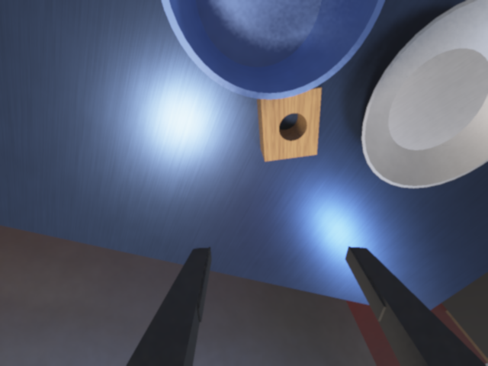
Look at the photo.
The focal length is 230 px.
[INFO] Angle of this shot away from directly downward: 33 deg
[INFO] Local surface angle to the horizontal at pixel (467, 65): 0 deg
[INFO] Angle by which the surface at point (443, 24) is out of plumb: 56 deg
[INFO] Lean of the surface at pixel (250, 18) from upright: 90 deg
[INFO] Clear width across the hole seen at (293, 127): 26 millimeters
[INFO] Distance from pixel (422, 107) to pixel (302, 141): 138 millimeters
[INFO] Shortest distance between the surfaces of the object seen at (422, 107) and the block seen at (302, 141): 45 millimeters
